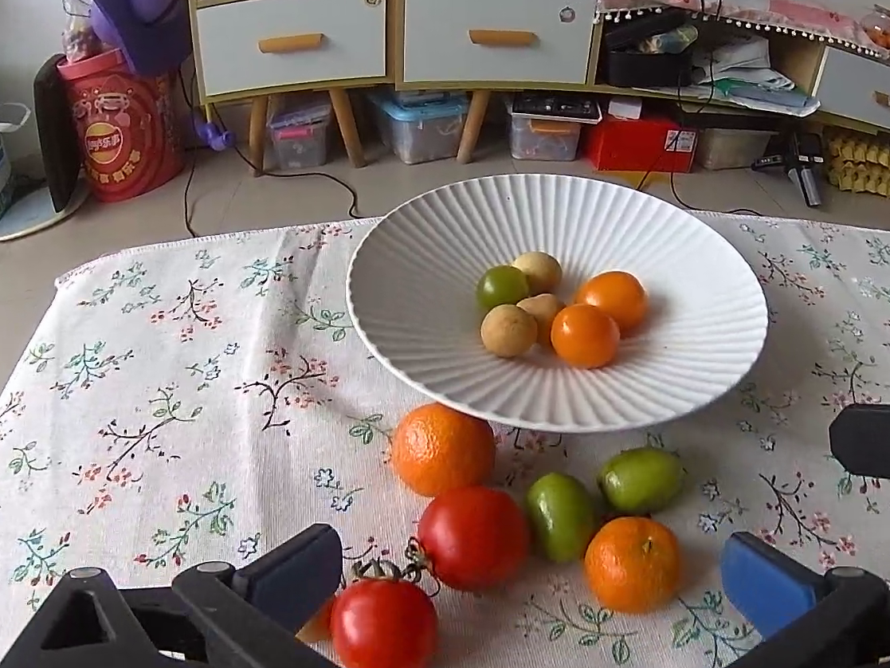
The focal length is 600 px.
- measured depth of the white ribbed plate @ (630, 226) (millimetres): 342
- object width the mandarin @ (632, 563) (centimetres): 3.5
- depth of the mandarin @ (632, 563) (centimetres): 19.7
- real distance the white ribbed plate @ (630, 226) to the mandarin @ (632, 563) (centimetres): 21.6
